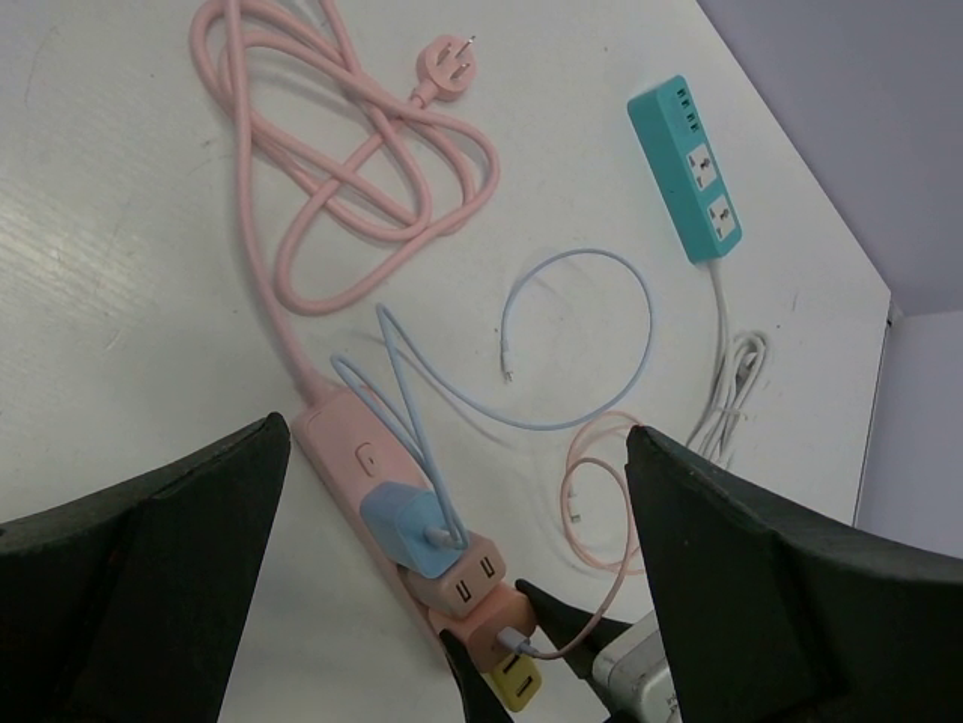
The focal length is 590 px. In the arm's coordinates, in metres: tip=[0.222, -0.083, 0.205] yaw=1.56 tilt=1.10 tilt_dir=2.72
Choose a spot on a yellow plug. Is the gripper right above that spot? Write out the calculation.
Yellow plug: at (516, 678)
Where the gripper would land: (234, 418)
Gap right in the image ≈ 0.130 m
Gap up in the image ≈ -0.138 m
Image right, in the arm's axes = (cos(yaw), sin(yaw)) = (cos(1.56), sin(1.56)) = (0.011, 1.000)
Image up, in the arm's axes = (-sin(yaw), cos(yaw)) = (-1.000, 0.011)
Move = gap right · image right + gap up · image up = 0.130 · (0.011, 1.000) + (-0.138) · (-1.000, 0.011) = (0.139, 0.128) m
Target = tip + move = (0.222, -0.083) + (0.139, 0.128) = (0.361, 0.045) m
Distance to move = √(0.139² + 0.128²) = 0.189 m
Lined up (within 0.02 m)? 0.189 ≥ 0.02, so no
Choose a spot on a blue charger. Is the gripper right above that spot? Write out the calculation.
Blue charger: at (664, 113)
Where the gripper would land: (234, 418)
Gap right in the image ≈ 0.317 m
Gap up in the image ≈ 0.252 m
Image right, in the arm's axes = (cos(yaw), sin(yaw)) = (cos(1.56), sin(1.56)) = (0.011, 1.000)
Image up, in the arm's axes = (-sin(yaw), cos(yaw)) = (-1.000, 0.011)
Move = gap right · image right + gap up · image up = 0.317 · (0.011, 1.000) + 0.252 · (-1.000, 0.011) = (-0.249, 0.320) m
Target = tip + move = (0.222, -0.083) + (-0.249, 0.320) = (-0.027, 0.237) m
Distance to move = √((-0.249)² + 0.320²) = 0.405 m
Lined up (within 0.02 m)? 0.405 ≥ 0.02, so no
